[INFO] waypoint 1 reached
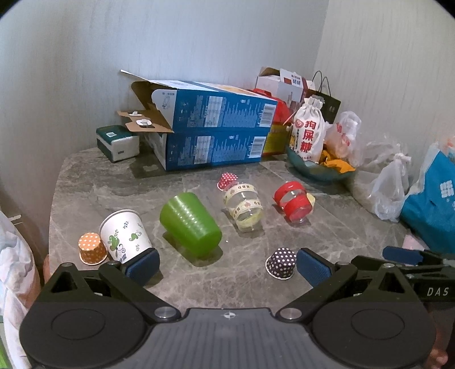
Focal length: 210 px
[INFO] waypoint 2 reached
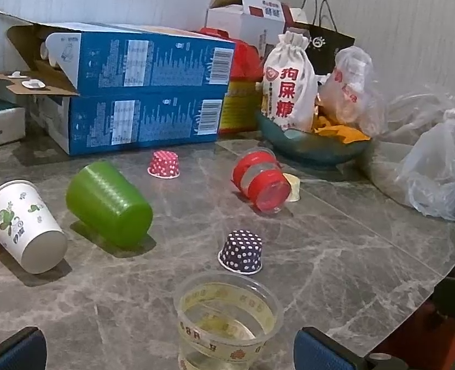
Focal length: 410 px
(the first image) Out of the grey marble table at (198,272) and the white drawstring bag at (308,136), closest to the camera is the grey marble table.
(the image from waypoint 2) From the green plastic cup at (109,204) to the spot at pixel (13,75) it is 17 in.
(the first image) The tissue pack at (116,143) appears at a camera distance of 19 in.
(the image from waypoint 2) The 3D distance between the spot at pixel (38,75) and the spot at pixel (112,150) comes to 8 in.
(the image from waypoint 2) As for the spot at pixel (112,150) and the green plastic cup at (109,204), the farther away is the spot at pixel (112,150).
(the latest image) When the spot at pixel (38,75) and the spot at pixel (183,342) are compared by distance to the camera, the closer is the spot at pixel (183,342).
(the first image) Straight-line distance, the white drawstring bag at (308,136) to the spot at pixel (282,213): 10 in.
